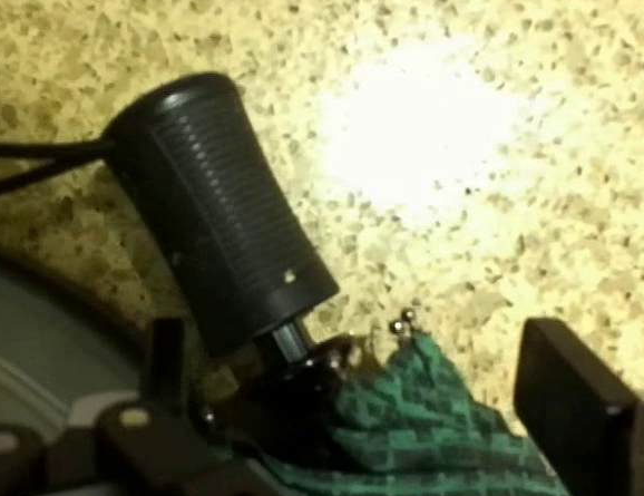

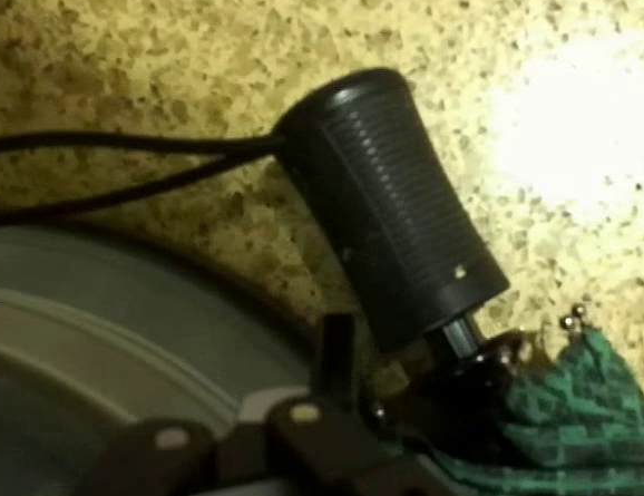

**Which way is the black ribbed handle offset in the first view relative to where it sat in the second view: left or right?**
left

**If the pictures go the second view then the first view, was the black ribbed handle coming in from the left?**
no

